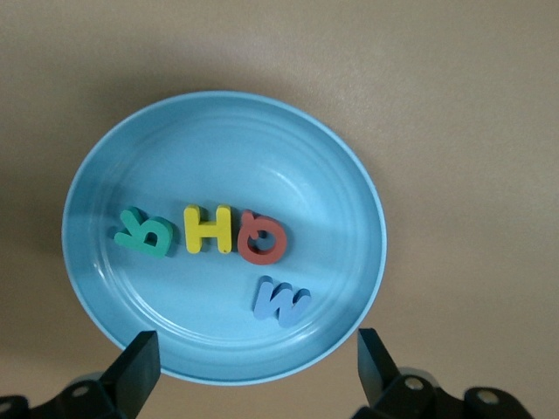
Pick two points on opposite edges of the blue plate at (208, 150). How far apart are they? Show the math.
Physical size ≈ 19.4 cm
Opposite edges: (87, 157), (363, 317)
Size in pixels = √((363 - 87)² + (317 - 157)²) = 319 px
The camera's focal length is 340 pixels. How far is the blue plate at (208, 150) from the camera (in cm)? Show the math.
Distance from the camera = focal length · physical size / size in pixels = 340 · 19.4 / 319 = 20.7 cm
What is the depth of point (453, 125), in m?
0.214
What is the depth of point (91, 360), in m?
0.257
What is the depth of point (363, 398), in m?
0.278
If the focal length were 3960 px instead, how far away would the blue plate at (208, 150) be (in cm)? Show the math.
Distance from the camera = focal length · physical size / size in pixels = 3960 · 19.4 / 319 = 240.8 cm
